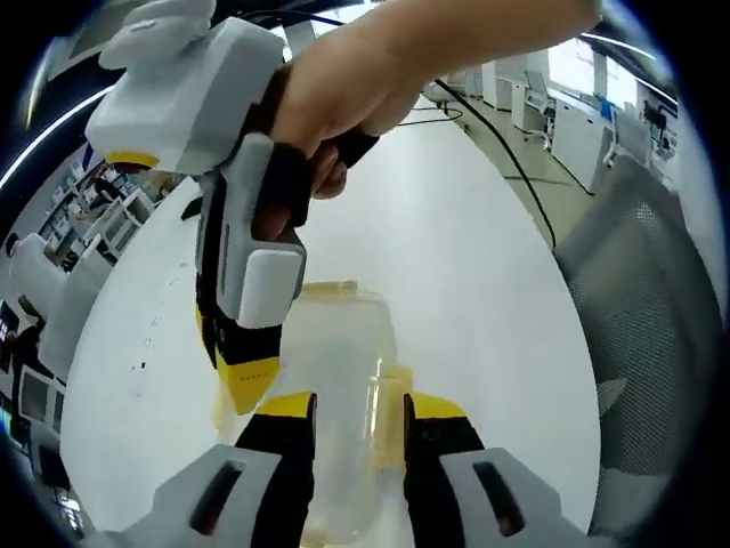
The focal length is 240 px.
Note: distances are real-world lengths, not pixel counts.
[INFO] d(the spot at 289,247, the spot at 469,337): 184 mm
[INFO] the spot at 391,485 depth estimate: 138 mm
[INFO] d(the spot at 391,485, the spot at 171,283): 462 mm
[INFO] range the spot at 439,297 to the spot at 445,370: 77 mm
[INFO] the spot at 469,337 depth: 204 mm
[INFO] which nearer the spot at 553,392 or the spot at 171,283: the spot at 553,392
